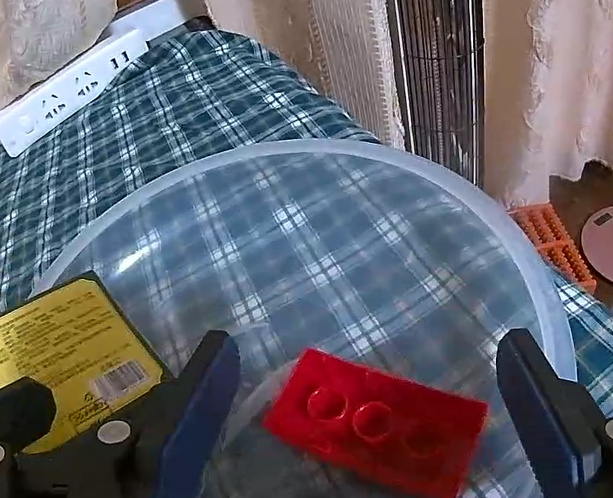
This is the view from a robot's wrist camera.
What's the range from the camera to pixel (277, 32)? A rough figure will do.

0.53m.

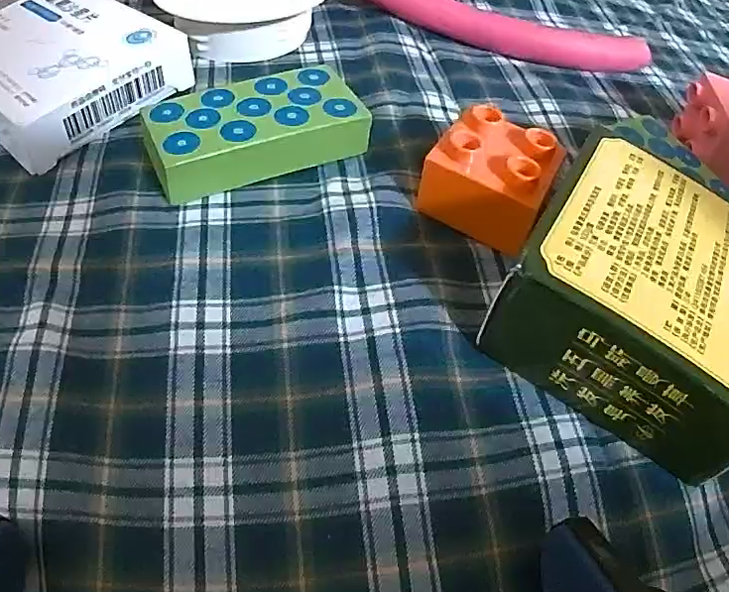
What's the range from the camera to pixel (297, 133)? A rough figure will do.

0.16m.

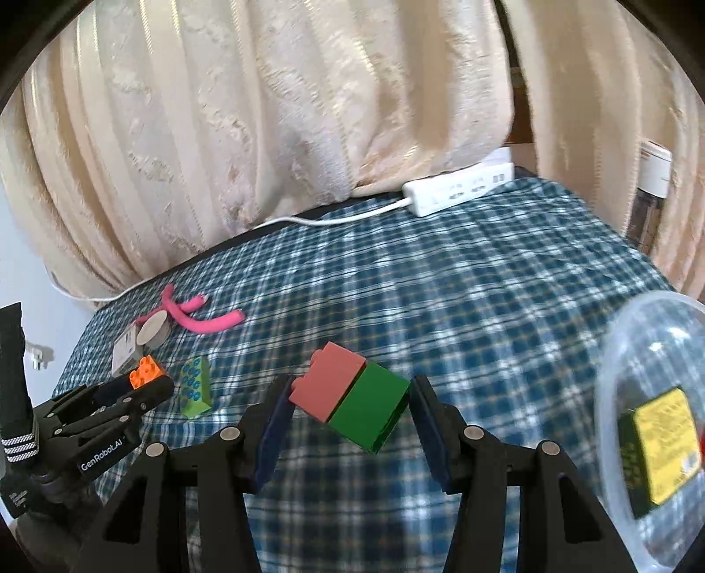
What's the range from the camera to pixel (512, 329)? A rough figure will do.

0.18m.

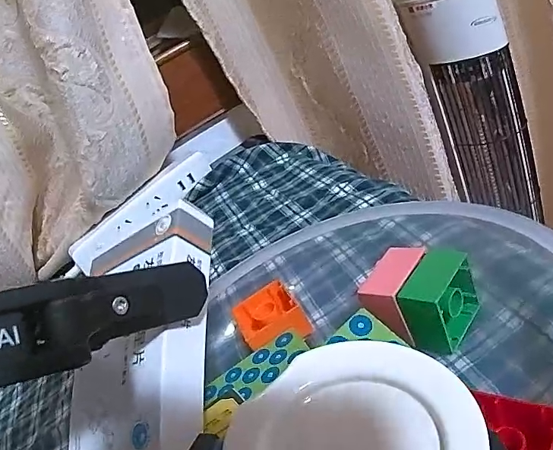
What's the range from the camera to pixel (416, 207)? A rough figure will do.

0.23m.

